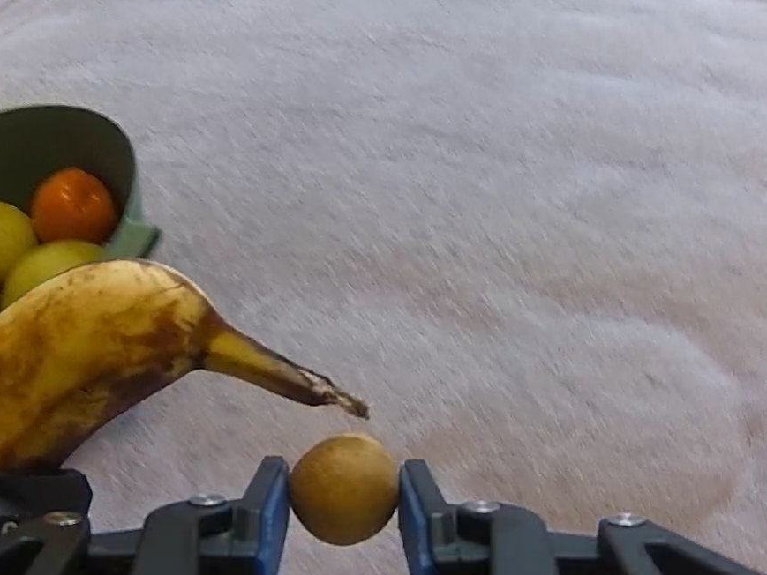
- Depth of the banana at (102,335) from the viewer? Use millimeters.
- 149 millimeters
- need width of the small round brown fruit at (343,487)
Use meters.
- 0.024 meters
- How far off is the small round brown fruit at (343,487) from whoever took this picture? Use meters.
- 0.133 meters
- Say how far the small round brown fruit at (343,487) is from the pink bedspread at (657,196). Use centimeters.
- 30.0 centimeters
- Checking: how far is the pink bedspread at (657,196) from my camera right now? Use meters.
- 0.348 meters
